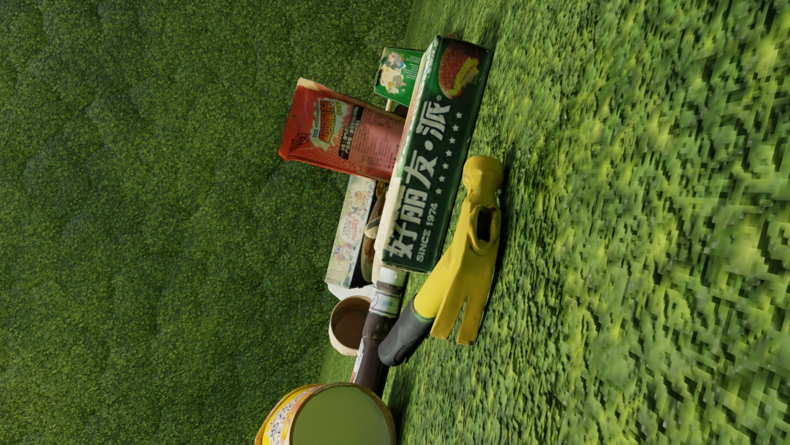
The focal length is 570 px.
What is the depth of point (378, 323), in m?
0.741
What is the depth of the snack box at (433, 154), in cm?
62.3
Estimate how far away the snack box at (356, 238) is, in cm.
90.0
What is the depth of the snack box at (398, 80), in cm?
100.4
